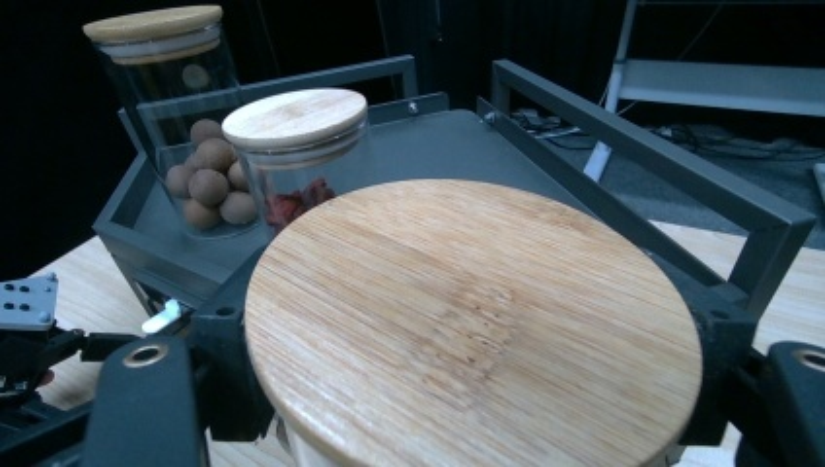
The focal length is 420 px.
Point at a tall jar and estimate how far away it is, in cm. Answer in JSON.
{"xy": [162, 47], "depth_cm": 20.7}
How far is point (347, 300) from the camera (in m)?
0.065
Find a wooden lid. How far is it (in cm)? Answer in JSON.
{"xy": [286, 121], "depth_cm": 18.6}
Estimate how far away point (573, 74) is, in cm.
181.8
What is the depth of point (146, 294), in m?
0.270
